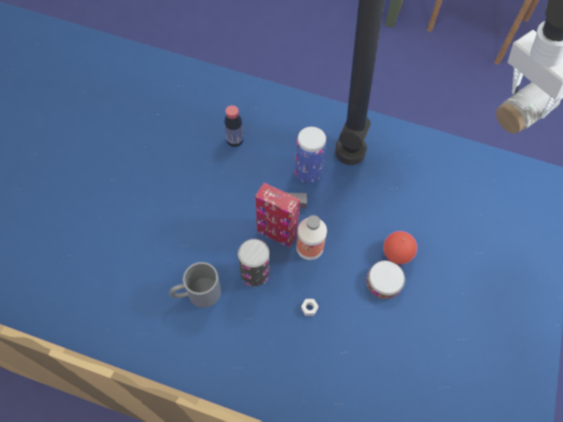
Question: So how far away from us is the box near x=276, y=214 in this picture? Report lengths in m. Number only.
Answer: 1.17

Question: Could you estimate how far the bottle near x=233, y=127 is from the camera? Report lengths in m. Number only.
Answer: 1.35

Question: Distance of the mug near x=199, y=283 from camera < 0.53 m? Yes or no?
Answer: No

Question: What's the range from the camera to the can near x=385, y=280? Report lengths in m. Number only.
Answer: 1.21

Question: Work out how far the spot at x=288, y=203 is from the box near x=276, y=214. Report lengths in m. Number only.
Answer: 0.05

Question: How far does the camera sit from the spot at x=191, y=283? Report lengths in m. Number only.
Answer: 1.22

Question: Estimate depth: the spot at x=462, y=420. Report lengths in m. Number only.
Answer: 1.09

